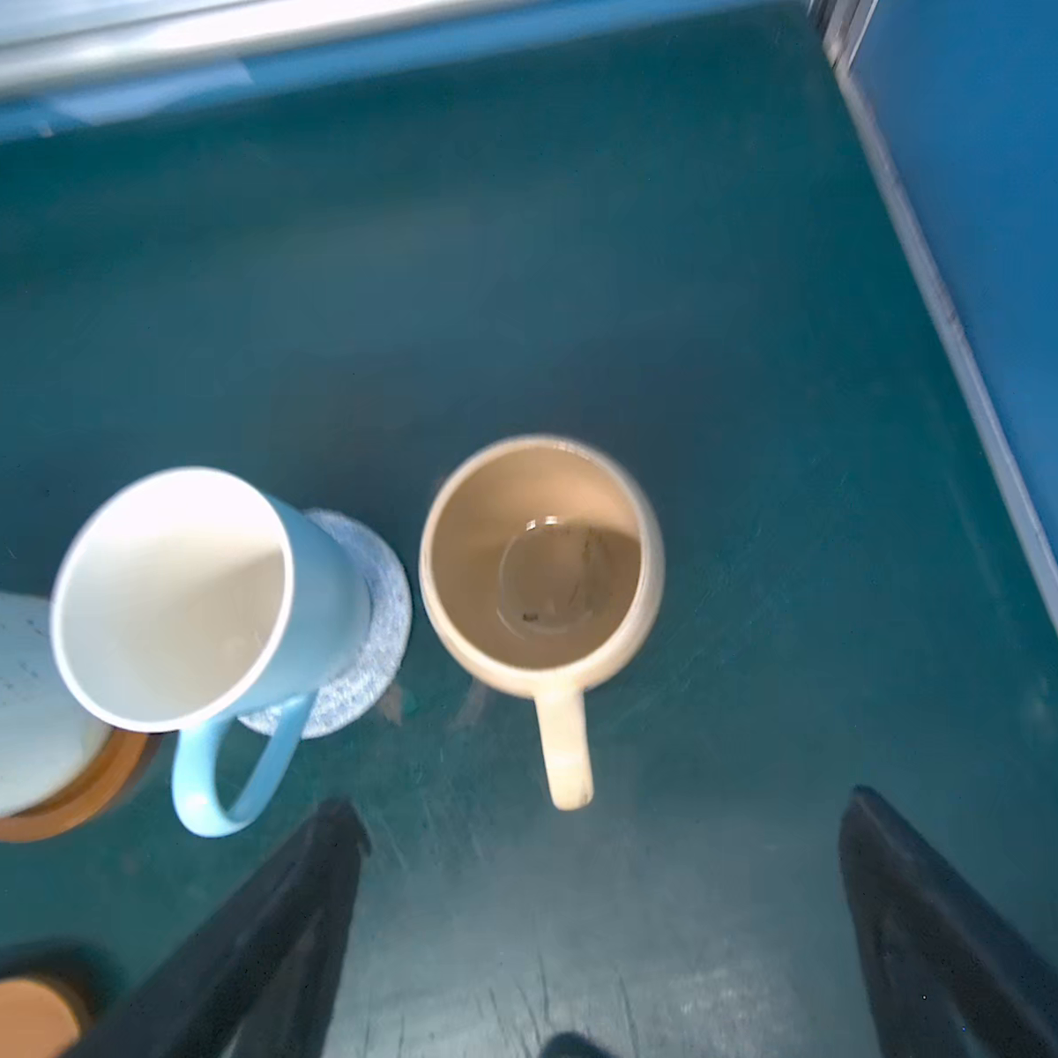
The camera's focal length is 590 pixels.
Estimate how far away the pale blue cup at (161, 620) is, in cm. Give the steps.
Real size ≈ 10.9 cm
Edge pixels: (63, 562), (311, 710)
Size in the image = √((311 − 63)² + (710 − 562)²) = 289 px
Distance from the camera = focal length × real size ÷ size in the image = 590 × 10.9 ÷ 289 = 22.3 cm
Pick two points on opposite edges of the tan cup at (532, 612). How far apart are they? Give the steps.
Real size ≈ 8.5 cm
Edge pixels: (419, 573), (637, 649)
Size in the image = √((637 − 419)² + (649 − 573)²) = 231 px
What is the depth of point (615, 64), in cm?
40.5
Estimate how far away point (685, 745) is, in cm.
29.0
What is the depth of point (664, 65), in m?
0.405
